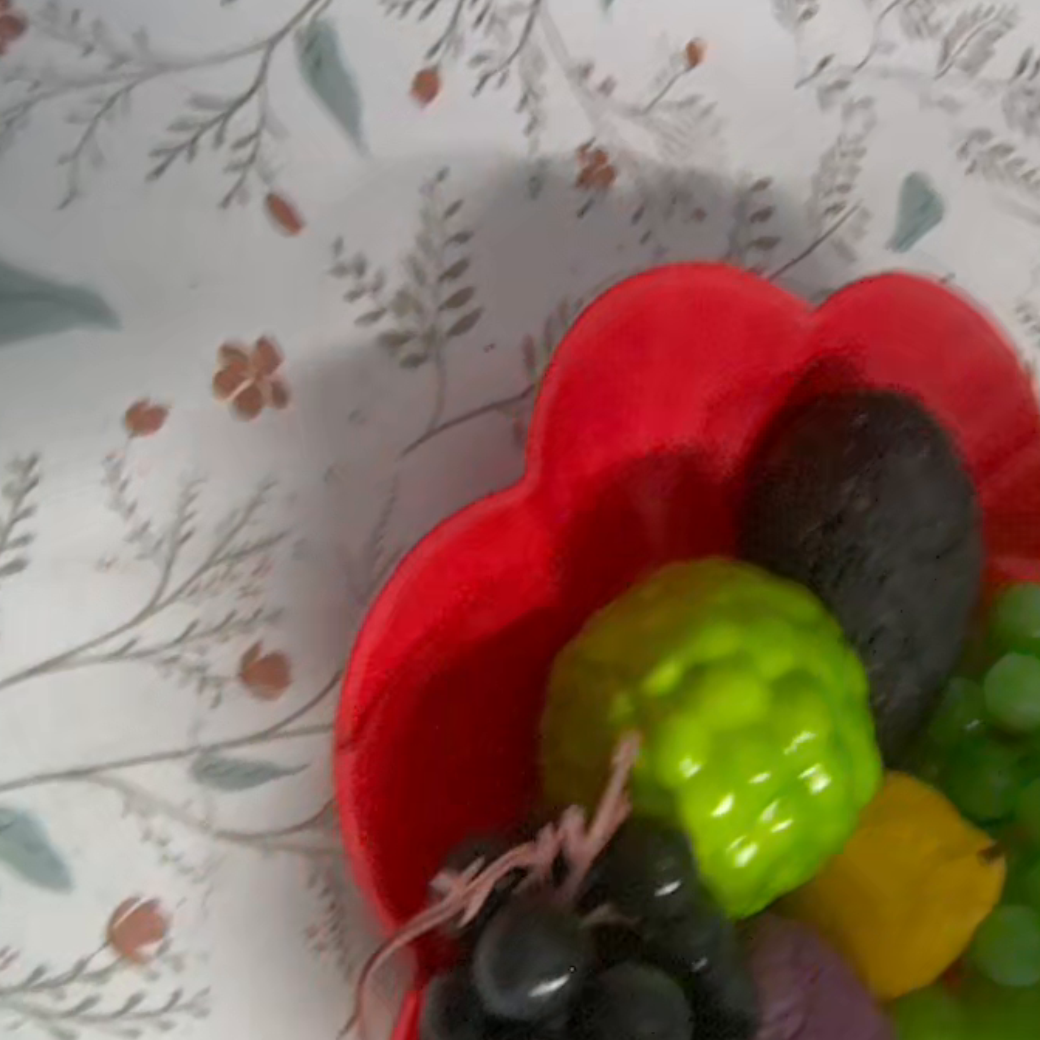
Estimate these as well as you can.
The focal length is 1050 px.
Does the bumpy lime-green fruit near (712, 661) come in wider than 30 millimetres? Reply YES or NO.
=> YES.
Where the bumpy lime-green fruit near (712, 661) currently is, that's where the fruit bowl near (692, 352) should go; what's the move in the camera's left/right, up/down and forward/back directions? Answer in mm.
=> 2 millimetres right, 64 millimetres down, 33 millimetres back.
